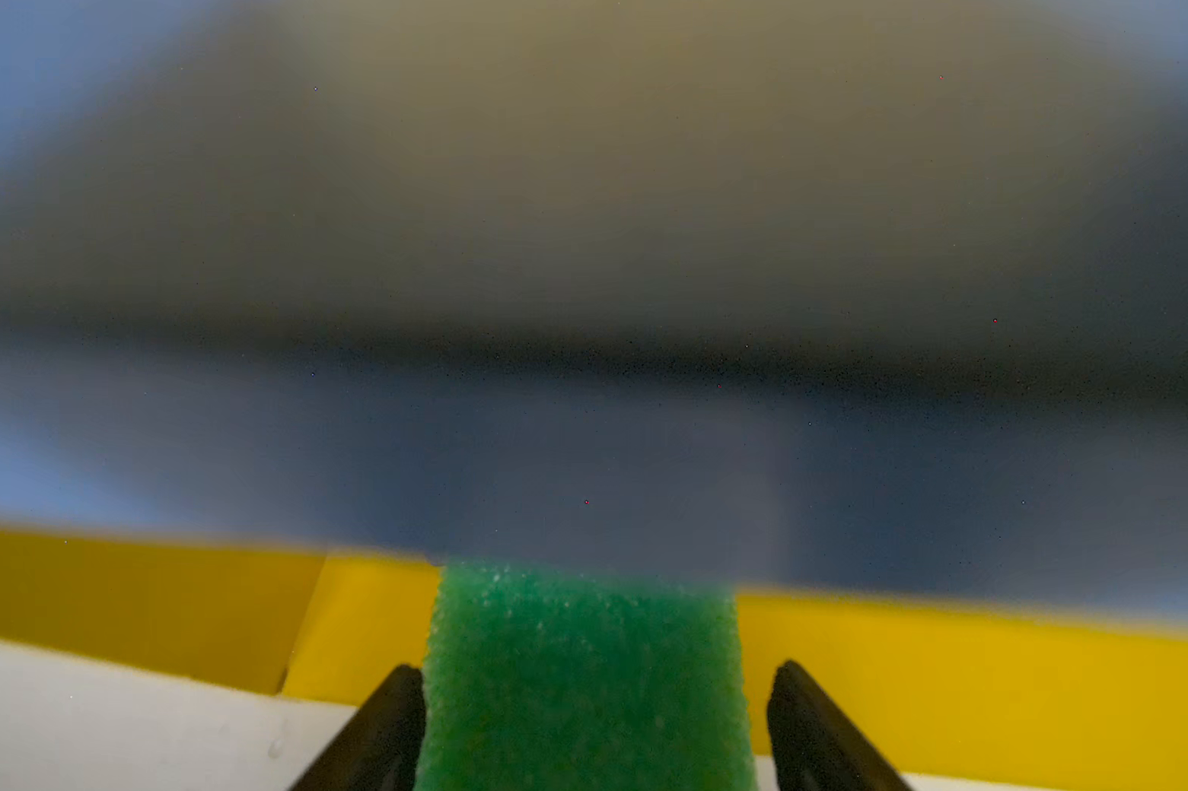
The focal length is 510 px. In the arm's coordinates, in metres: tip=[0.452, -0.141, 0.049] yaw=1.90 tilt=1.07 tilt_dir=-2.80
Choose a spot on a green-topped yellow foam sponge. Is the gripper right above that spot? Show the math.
Green-topped yellow foam sponge: pixel (584, 725)
Going straight down, the gripper lands at: (588, 677)
Error right in the picture ~ 0.000 m
Error up in the picture ~ -0.007 m
Picture right, in the arm's axes = (cos(yaw), sin(yaw)) = (cos(1.90), sin(1.90)) = (-0.323, 0.946)
Picture up, in the arm's axes = (-sin(yaw), cos(yaw)) = (-0.946, -0.323)
Move = error right * picture right + error up * picture up = 0.000 * (-0.323, 0.946) + (-0.007) * (-0.946, -0.323) = (0.007, 0.002) m
New position = tip + move = (0.452, -0.141) + (0.007, 0.002) = (0.459, -0.139) m
Distance to move = sqrt(0.007**2 + 0.002**2) = 0.007 m
Lined up (within 0.02 m)? 0.007 < 0.02, so yes
